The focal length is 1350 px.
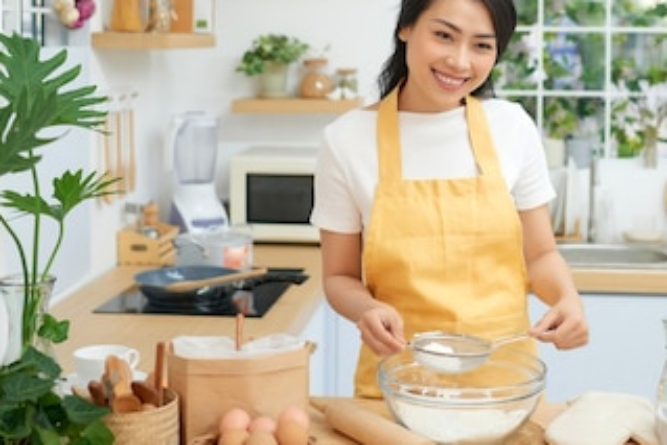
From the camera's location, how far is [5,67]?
2.16 meters

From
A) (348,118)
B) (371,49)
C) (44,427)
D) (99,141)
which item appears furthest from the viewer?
(371,49)

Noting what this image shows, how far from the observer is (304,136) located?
4.89m

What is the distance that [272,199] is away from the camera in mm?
4532

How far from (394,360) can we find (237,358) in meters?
0.30

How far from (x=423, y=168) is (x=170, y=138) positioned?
2315mm

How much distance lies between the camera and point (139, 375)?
2.23 meters

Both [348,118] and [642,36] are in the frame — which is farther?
[642,36]

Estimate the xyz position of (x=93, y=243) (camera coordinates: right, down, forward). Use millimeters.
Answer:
(-689, 58, 3963)

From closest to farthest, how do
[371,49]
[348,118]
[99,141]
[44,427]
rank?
[44,427]
[348,118]
[99,141]
[371,49]

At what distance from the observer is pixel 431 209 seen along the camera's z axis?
245 centimetres

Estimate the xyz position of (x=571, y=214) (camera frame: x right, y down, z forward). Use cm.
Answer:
(84, -3, 474)

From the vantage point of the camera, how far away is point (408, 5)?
235cm

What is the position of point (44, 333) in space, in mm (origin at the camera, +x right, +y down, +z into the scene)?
(-433, 166, 2090)

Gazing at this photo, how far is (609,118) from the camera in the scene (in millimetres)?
4921

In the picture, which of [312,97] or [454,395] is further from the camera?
[312,97]

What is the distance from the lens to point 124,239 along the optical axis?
13.6 ft

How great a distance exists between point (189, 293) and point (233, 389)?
5.08 ft

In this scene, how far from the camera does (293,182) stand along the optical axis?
451 cm

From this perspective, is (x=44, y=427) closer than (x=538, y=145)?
Yes

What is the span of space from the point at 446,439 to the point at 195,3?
247cm

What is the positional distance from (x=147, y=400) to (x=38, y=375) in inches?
6.5

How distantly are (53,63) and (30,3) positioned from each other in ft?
4.94
